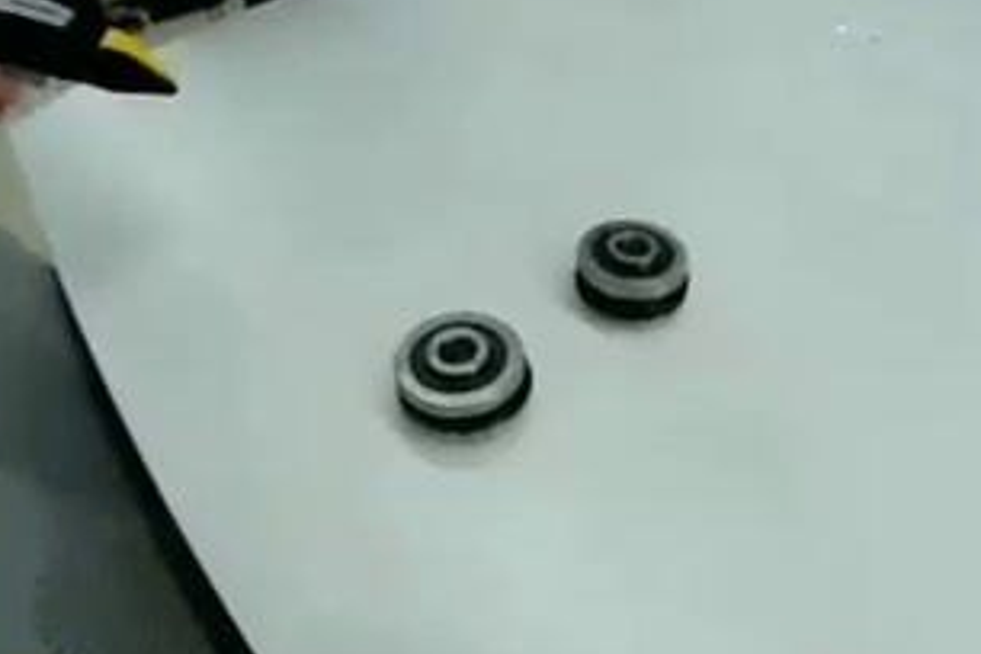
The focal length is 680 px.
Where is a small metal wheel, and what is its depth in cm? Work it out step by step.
Location: (466, 373)
Edges: (395, 373), (530, 373)
Size in the image = 530 - 395 = 135 px
True size ≈ 4.2 cm
Depth = focal length × true size / size in the image = 680 × 4.2 / 135 = 21.2 cm
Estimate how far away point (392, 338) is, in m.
0.249
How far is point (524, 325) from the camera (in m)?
0.244
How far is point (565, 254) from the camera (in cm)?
26.9
